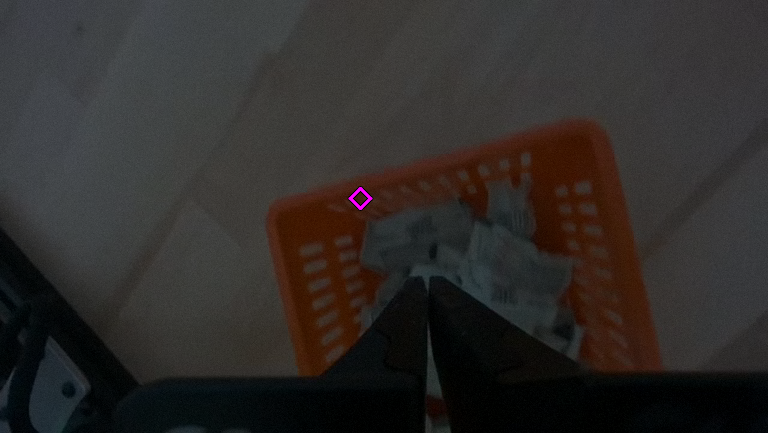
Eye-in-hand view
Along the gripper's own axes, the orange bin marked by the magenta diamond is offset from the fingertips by 2.0 centimetres to the left, 1.4 centimetres up and 4.2 centimetres forward.
